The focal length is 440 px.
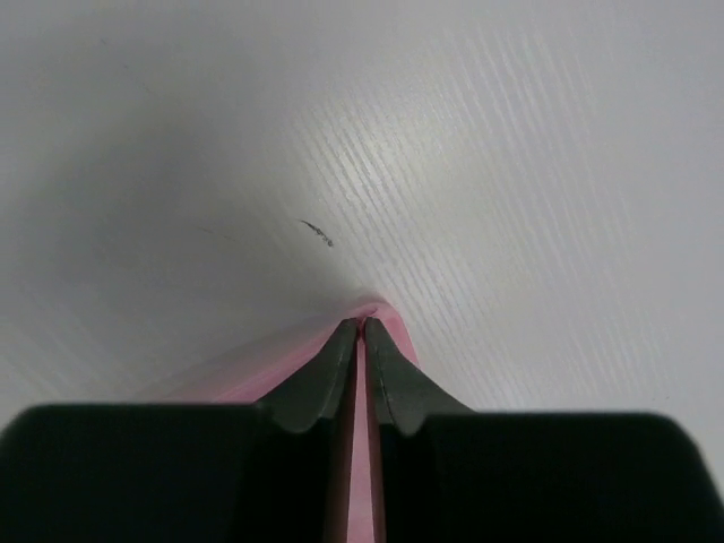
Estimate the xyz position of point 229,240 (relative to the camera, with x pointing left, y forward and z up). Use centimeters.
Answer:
(4.4, 14.4, 1.2)

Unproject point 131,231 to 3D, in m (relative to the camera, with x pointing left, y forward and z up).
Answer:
(0.072, 0.137, 0.014)

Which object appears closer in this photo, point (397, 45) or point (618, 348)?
point (397, 45)

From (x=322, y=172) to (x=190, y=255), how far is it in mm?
51

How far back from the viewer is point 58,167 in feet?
0.420

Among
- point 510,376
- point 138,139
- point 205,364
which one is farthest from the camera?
point 510,376

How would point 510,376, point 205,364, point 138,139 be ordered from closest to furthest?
point 138,139 → point 205,364 → point 510,376

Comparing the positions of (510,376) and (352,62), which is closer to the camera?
(352,62)

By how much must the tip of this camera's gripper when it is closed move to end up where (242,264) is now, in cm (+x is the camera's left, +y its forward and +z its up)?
(3.9, -0.3, 2.2)

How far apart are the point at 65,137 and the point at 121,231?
0.099 feet

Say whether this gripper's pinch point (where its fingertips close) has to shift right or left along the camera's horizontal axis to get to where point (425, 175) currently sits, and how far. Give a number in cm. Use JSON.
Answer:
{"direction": "right", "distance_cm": 2.3}

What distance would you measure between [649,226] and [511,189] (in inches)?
2.55

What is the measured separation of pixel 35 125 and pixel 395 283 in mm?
120

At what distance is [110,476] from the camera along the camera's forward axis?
0.098ft

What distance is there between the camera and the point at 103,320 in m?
0.142

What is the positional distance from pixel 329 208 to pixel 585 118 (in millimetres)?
98

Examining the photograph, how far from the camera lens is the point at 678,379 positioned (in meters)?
0.203

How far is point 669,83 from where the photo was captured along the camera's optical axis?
0.161m

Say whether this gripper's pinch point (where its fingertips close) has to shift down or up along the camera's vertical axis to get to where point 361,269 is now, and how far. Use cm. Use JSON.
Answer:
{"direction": "up", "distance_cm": 2.0}

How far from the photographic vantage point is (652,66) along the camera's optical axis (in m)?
0.157

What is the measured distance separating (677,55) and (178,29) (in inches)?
6.70

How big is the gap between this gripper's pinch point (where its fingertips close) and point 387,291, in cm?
1.9

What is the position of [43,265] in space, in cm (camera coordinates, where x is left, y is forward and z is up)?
(9.8, 13.4, 0.4)

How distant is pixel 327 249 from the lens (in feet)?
0.496

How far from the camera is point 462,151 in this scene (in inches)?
5.97

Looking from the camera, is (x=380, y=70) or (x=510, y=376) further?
(x=510, y=376)

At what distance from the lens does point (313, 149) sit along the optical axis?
0.464 ft
